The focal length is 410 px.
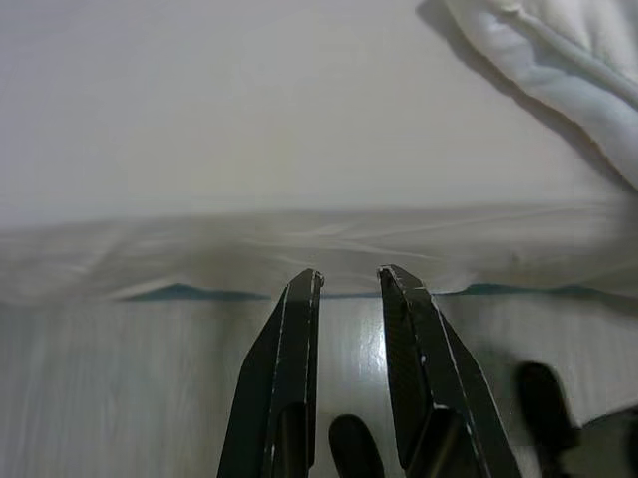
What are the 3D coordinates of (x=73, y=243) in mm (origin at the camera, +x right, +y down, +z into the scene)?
(-216, 6, 353)

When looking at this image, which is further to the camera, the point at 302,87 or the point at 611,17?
the point at 302,87

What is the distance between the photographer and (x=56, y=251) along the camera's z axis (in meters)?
0.364

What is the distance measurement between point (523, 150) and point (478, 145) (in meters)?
0.032

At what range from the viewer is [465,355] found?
0.076 m

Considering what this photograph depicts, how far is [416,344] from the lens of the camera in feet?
0.251

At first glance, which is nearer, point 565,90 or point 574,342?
point 565,90

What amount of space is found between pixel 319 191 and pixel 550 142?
172 mm

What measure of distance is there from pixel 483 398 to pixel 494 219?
0.862 feet

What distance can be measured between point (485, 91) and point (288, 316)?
0.296 metres

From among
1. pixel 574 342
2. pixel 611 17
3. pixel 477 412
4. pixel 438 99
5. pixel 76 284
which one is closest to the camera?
pixel 477 412

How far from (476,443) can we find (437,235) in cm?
26.7

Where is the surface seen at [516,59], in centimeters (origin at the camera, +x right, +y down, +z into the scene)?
(13.0, -11.8, 27.1)

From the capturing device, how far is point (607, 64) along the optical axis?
0.253 m

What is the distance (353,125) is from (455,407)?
0.284m

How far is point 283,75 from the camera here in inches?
13.65

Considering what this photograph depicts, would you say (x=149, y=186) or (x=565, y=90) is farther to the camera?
(x=149, y=186)

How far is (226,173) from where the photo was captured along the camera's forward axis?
326mm

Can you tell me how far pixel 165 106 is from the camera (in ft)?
1.153

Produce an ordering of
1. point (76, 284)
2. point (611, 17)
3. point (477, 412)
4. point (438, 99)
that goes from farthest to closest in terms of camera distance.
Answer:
point (76, 284) > point (438, 99) > point (611, 17) > point (477, 412)

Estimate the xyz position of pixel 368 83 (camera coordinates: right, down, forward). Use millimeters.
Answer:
(38, -126, 334)

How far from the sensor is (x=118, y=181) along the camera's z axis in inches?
13.22

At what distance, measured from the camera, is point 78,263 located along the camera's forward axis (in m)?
0.373
